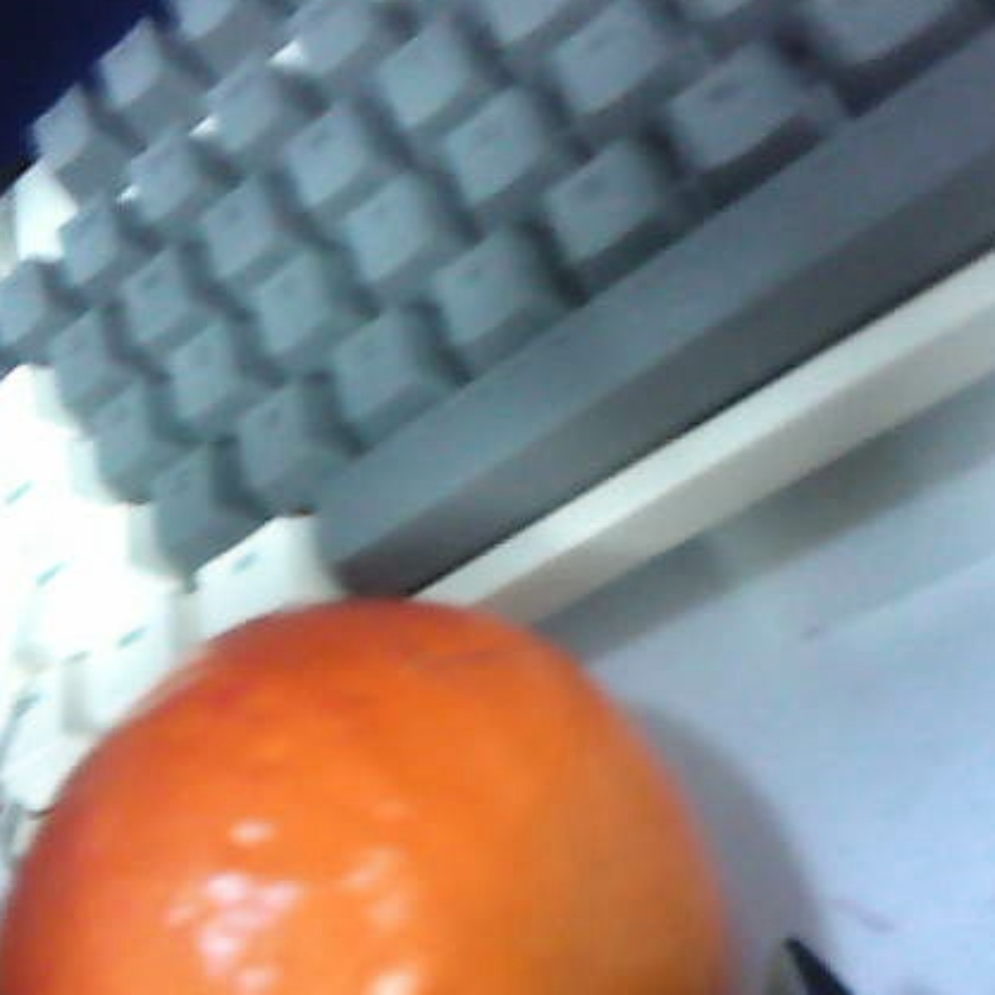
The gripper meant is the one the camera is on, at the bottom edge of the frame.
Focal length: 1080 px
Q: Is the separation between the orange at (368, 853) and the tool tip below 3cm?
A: yep
